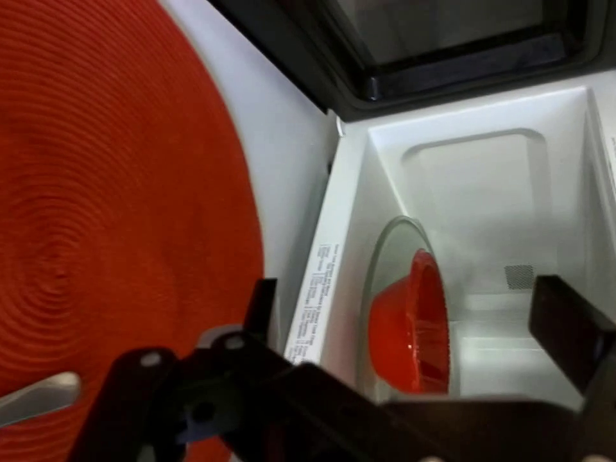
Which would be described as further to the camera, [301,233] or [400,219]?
[400,219]

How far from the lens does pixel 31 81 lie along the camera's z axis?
22.5 centimetres

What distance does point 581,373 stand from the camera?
129 mm

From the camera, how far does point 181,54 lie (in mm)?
322

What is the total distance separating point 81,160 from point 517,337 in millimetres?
714

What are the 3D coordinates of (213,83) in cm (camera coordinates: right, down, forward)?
(-7.0, -11.0, 35.4)

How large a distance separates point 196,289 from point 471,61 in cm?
32.8

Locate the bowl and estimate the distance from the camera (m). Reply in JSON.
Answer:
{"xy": [406, 327], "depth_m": 0.374}

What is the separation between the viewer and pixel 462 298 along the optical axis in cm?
75.7

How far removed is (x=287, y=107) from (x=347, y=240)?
145 mm

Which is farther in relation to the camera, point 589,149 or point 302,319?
point 589,149

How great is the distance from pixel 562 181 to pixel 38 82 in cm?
49.7

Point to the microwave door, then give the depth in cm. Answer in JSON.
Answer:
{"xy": [464, 58], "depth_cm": 44.2}

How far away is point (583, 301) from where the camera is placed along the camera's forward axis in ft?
0.435

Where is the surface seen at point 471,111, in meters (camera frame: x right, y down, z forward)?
(0.165, -0.120, 0.471)

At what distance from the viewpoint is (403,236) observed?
1.734 feet

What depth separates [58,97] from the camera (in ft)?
0.777

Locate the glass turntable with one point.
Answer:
(392, 248)

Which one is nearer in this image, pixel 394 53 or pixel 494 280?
pixel 394 53

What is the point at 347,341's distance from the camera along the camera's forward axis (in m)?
0.395
